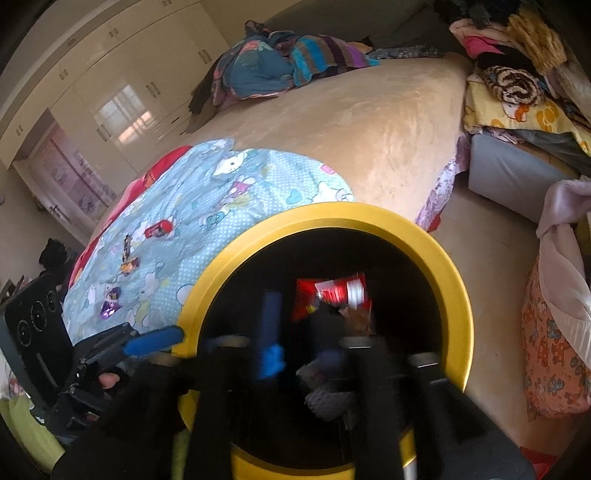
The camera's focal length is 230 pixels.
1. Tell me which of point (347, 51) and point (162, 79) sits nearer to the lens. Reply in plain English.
The closer one is point (347, 51).
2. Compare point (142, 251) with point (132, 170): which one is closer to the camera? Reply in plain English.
Pretty sure it's point (142, 251).
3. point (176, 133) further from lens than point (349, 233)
Yes
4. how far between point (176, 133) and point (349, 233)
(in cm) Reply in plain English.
Estimated: 300.3 centimetres.
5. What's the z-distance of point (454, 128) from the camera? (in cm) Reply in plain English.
That's 50.4 centimetres.
